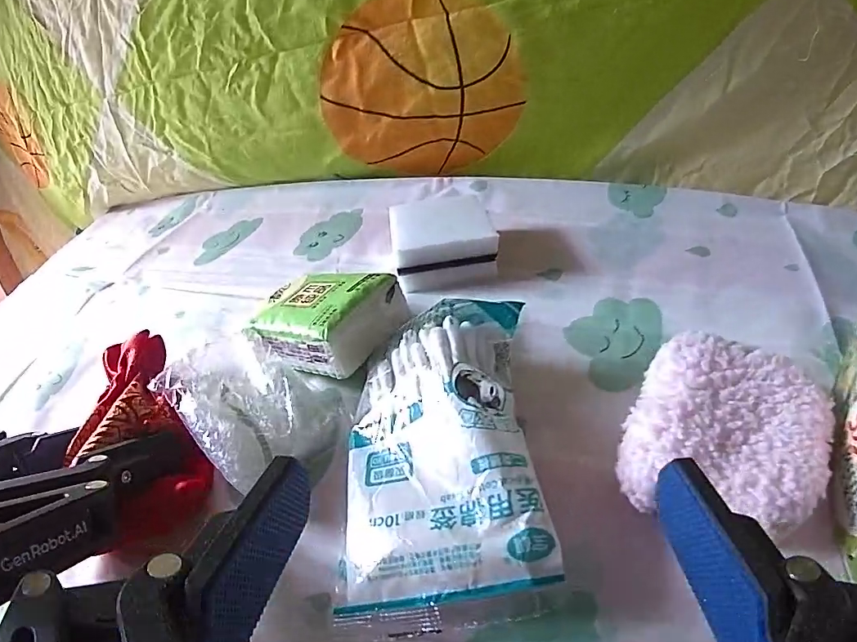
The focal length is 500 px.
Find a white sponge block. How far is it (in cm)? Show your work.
Pixel: (445, 241)
Opposite edges: (393, 249), (497, 233)
Span in pixels = √((497 - 393)² + (249 - 233)²) = 105 px
Actual span ≈ 5.4 cm
Distance from the camera = focal length · actual span / span in pixels = 500 · 5.4 / 105 = 25.7 cm
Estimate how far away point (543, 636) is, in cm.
12.5
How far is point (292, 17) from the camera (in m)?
0.279
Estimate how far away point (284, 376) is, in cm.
18.5
